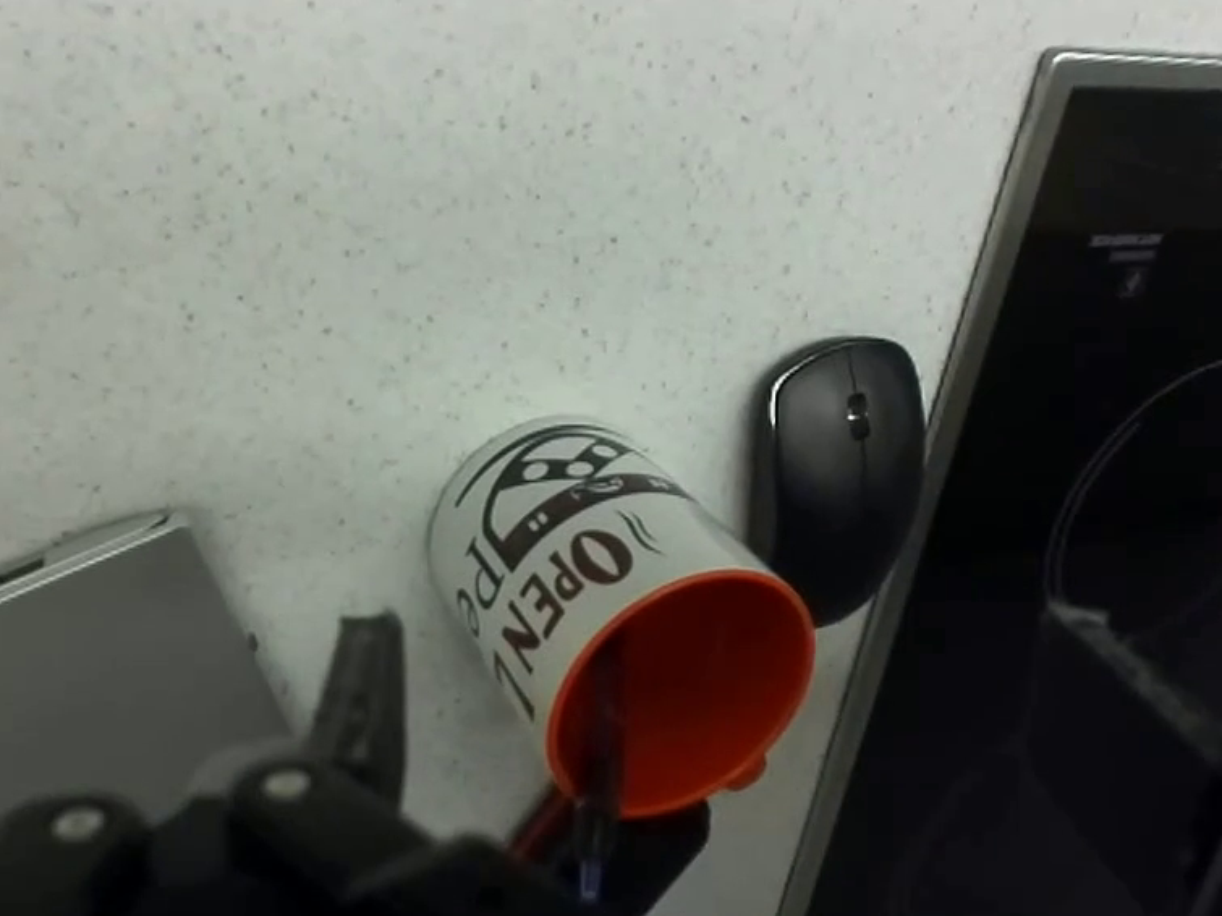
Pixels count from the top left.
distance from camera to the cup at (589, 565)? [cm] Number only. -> 31
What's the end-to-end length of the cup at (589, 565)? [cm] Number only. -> 13
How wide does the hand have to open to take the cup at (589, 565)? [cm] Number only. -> 8
